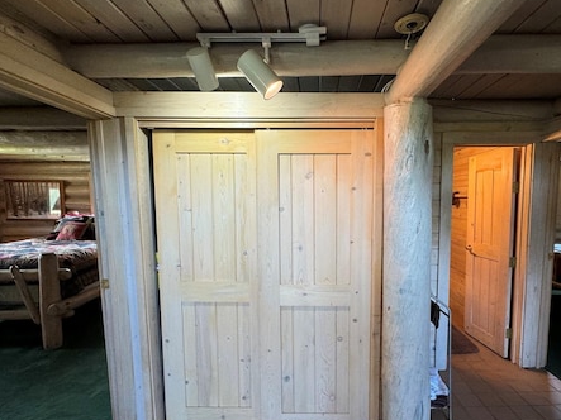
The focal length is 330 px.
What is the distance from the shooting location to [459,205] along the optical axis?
4086 mm

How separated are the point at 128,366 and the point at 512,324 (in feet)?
10.8

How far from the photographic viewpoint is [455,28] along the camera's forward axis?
1084 millimetres

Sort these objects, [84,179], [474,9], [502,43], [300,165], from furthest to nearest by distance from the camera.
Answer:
[84,179] > [300,165] > [502,43] > [474,9]

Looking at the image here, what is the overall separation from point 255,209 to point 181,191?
19.4 inches

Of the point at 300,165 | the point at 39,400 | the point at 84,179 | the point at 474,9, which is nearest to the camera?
the point at 474,9

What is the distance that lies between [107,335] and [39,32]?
1.74m

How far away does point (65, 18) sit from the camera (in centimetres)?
174

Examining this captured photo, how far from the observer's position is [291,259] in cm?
215

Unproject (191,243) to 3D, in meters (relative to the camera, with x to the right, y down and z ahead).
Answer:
(-0.56, 0.23, 2.28)

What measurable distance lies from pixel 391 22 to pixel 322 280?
1.47 metres

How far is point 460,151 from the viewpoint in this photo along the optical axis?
404cm

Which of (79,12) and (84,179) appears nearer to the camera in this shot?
(79,12)

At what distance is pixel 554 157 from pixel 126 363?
148 inches

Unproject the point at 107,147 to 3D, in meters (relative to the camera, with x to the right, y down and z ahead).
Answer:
(-1.05, -0.37, 2.24)

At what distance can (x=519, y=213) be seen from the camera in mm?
2862

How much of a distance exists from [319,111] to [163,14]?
907mm

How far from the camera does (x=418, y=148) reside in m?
1.72

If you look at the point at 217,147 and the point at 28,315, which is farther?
the point at 28,315

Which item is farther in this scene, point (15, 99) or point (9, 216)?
point (9, 216)

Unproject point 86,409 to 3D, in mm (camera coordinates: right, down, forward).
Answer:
(-1442, 1524, 2611)

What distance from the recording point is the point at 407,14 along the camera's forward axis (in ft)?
5.01

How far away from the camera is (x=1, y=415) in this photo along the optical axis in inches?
102
